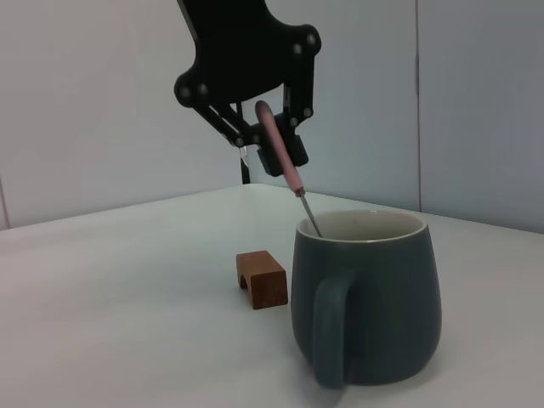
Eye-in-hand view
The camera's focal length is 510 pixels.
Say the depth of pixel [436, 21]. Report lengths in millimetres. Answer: 606 millimetres
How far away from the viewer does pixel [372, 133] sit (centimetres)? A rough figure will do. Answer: 74 centimetres
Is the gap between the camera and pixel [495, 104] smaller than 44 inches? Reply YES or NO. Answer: YES
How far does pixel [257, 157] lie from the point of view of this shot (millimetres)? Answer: 1028 millimetres
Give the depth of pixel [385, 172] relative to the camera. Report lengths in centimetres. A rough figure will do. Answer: 73 centimetres
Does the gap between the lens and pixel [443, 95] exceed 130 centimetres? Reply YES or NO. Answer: NO
